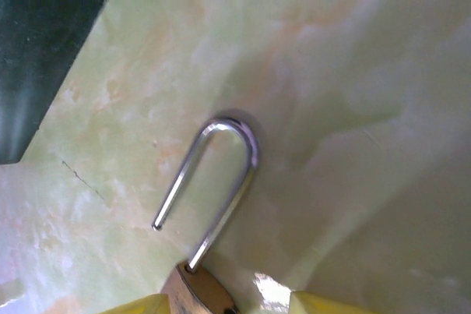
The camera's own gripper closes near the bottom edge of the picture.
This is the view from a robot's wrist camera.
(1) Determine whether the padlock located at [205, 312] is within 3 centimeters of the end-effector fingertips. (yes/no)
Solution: yes
